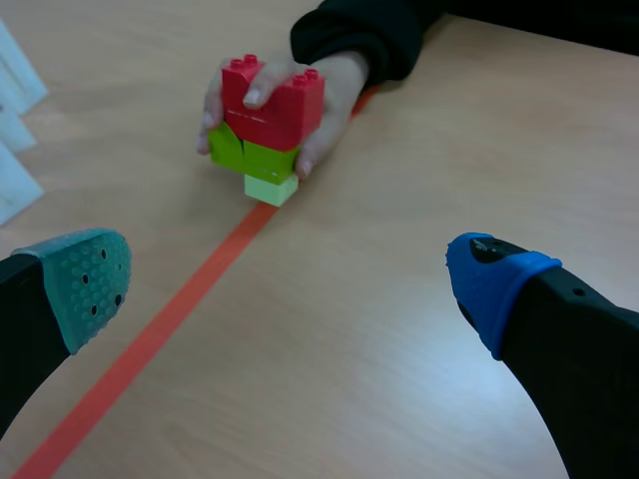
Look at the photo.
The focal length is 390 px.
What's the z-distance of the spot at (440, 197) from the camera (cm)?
35.9 cm.
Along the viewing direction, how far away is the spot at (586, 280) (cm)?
30.6 cm.
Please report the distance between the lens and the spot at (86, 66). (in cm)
49.3 cm.
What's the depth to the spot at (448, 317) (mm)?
289 mm.
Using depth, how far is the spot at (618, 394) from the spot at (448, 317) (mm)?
232 mm.
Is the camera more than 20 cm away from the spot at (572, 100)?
Yes.
